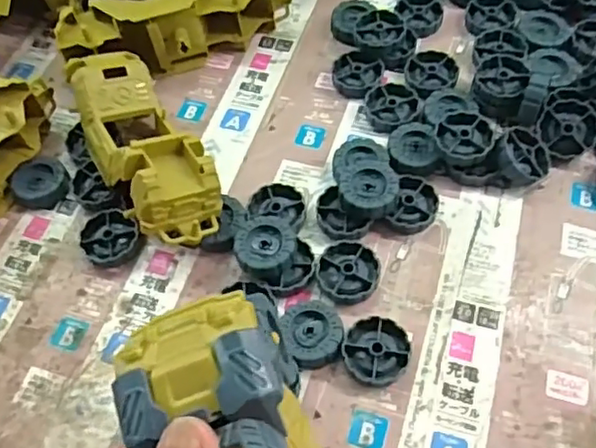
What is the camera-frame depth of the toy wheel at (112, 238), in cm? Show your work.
Edges: (79, 238), (144, 238)
Physical span across the line of sight ≈ 4.3 cm
Span in the image = 144 − 79 = 65 px
Focal length ≈ 630 px
Distance = focal length × physical span ÷ span in the image = 630 × 4.3 ÷ 65 = 41.7 cm
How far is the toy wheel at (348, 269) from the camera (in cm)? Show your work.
Edges: (315, 273), (380, 273)
Physical span across the line of sight ≈ 4.1 cm
Span in the image = 380 − 315 = 65 px
Distance = focal length × physical span ÷ span in the image = 630 × 4.1 ÷ 65 = 39.7 cm
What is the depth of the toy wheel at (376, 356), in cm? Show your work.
Edges: (376, 316), (376, 387)
Physical span across the line of sight ≈ 4.1 cm
Span in the image = 387 − 316 = 71 px
Distance = focal length × physical span ÷ span in the image = 630 × 4.1 ÷ 71 = 36.4 cm
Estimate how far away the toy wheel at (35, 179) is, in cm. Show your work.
Edges: (8, 182), (70, 182)
Physical span across the line of sight ≈ 4.4 cm
Span in the image = 70 − 8 = 62 px
Distance = focal length × physical span ÷ span in the image = 630 × 4.4 ÷ 62 = 44.7 cm
